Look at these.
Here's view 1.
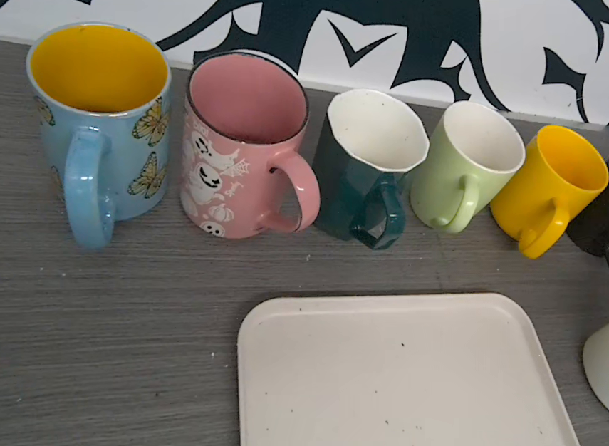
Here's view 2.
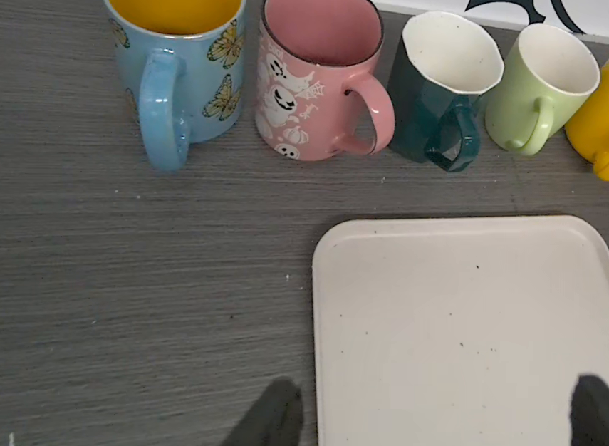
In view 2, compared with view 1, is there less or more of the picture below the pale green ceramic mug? more
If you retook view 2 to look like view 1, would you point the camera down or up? up
